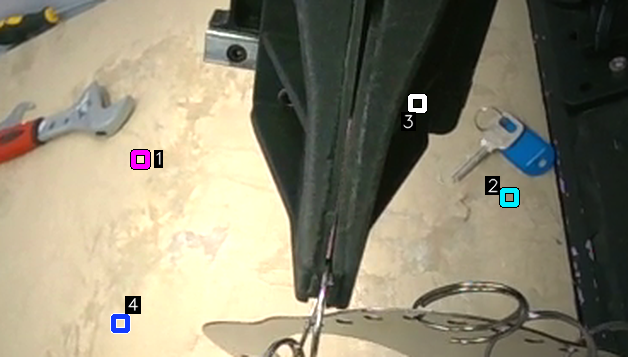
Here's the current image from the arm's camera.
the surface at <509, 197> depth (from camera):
43.5 centimetres.
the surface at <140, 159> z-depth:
64.0 centimetres.
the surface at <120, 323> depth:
55.0 centimetres.
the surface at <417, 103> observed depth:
19.0 centimetres.
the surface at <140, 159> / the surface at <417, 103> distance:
48.3 centimetres.
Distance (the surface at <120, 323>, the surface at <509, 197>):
30.4 centimetres.
